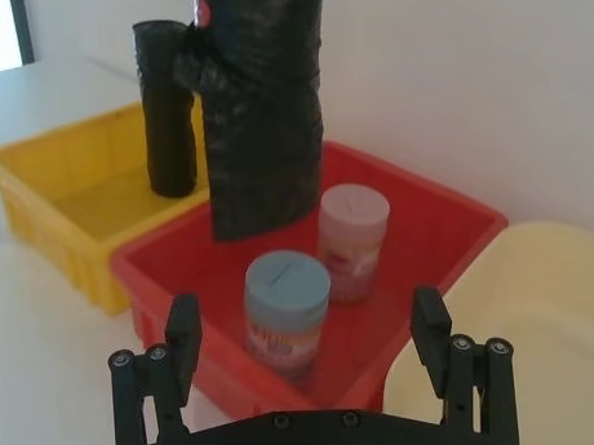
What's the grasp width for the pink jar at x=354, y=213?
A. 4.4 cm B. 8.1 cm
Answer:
A
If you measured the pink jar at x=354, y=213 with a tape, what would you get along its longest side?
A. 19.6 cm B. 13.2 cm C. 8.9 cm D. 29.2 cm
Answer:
C
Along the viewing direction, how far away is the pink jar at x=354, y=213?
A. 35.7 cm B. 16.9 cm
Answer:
A
